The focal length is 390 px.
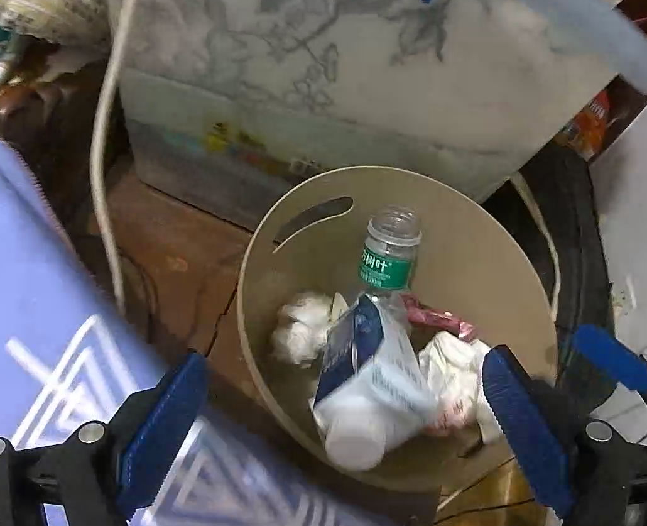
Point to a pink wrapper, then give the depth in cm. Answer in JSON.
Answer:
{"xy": [436, 318], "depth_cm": 28.5}

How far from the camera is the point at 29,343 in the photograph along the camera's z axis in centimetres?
14.1

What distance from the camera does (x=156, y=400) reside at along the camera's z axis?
3.25 inches

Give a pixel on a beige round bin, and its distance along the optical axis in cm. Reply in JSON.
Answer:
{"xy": [490, 240], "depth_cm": 27.7}

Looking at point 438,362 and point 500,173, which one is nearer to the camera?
point 438,362

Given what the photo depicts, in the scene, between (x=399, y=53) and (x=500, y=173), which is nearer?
(x=399, y=53)

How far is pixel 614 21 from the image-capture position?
0.146m

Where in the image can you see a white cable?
(99, 132)

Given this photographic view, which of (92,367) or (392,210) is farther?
(392,210)

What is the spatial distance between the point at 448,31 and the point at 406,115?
7.3cm

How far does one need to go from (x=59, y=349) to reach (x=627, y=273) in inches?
37.89

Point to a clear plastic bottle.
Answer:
(389, 252)

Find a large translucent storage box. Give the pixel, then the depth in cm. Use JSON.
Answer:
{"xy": [295, 45], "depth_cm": 23.2}

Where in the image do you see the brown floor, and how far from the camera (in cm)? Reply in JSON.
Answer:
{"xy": [169, 234], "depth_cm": 43.8}

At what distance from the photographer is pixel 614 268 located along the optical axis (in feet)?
2.355

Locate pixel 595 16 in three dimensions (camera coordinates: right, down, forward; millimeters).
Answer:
(155, -143, 147)

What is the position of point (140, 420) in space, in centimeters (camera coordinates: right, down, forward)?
(-4.2, 3.5, 7.5)

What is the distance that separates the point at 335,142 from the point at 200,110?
125 mm

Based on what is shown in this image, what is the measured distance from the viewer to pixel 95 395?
5.40 inches

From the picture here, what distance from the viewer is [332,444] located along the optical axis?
0.164 metres

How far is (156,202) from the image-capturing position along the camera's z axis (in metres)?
0.449

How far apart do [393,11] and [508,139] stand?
0.430 ft

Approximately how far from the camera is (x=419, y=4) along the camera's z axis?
0.183 meters
